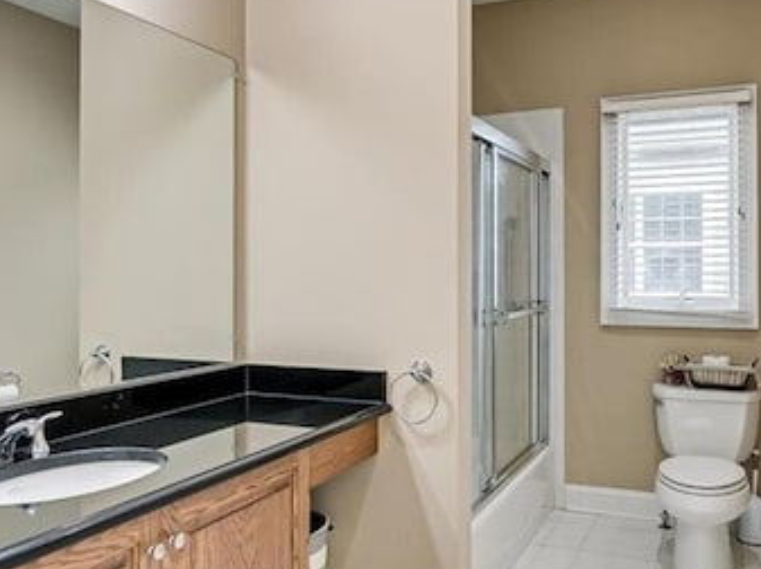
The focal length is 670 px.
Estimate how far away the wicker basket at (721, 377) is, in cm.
311.1
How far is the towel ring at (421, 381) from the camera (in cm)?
213.7
